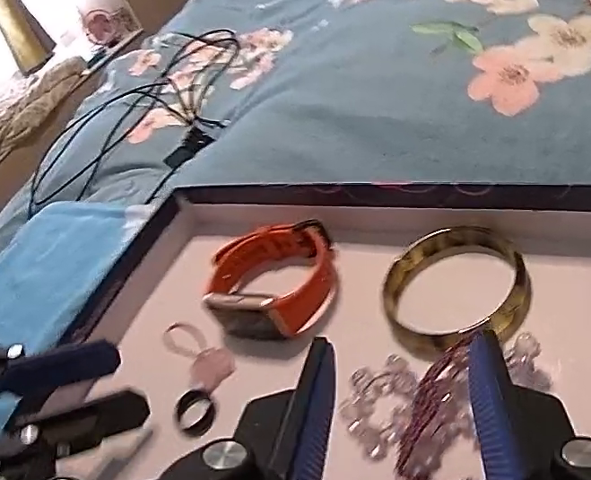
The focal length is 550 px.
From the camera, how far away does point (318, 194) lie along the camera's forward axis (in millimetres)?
276

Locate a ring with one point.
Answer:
[195, 411]

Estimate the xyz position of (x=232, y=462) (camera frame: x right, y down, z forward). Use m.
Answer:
(-0.011, 0.034, 0.080)

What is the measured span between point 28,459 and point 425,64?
17.06 inches

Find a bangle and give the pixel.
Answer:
(455, 292)

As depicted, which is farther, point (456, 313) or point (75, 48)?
point (75, 48)

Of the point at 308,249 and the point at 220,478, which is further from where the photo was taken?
the point at 308,249

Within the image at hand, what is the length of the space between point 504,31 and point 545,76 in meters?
0.082

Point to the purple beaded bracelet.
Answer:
[440,448]

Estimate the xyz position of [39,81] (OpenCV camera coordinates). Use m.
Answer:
(-1.111, -0.643, 2.092)

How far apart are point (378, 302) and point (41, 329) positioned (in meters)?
0.255

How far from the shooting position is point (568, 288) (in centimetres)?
19.7

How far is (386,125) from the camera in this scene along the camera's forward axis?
0.452 m

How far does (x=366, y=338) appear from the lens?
0.230 meters

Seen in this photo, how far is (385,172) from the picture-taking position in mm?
434

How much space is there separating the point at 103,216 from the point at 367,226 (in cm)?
26.5

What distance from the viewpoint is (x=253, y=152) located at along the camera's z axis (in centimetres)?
52.5

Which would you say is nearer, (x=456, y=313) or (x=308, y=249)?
(x=456, y=313)

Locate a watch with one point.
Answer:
[273, 283]

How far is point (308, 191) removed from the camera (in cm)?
28.0

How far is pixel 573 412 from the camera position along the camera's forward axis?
163mm
